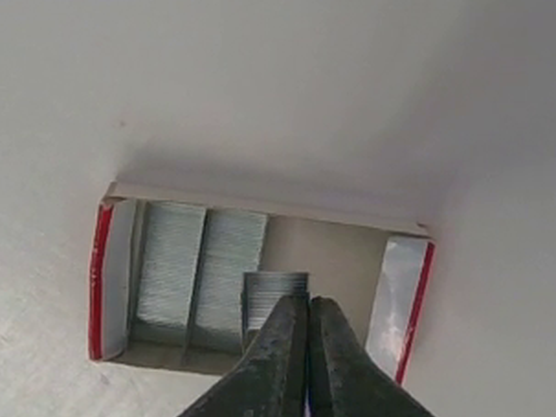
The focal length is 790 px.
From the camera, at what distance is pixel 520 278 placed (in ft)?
0.569

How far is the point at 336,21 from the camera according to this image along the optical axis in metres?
0.156

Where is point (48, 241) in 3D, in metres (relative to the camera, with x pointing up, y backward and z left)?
(-0.007, -0.172, 0.049)

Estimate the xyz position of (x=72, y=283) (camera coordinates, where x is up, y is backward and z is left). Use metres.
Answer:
(-0.017, -0.175, 0.045)

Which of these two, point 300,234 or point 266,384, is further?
point 300,234

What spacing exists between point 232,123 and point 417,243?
4.6 cm

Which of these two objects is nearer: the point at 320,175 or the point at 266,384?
the point at 266,384

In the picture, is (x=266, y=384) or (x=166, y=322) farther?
(x=166, y=322)

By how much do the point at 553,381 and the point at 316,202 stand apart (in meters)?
0.072

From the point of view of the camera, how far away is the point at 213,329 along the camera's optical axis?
0.577ft

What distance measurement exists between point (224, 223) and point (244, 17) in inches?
1.69

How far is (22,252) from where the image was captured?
17.3 centimetres

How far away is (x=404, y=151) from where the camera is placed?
0.164 metres

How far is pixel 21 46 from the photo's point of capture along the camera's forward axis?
158mm

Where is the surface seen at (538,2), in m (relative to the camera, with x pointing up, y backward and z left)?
(0.041, -0.155, -0.052)

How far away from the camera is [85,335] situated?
0.179 m

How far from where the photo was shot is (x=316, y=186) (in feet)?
0.549

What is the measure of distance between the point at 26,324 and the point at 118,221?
37 millimetres

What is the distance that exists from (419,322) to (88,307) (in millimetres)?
74

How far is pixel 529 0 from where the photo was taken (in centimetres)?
15.4

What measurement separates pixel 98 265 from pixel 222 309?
0.030 meters
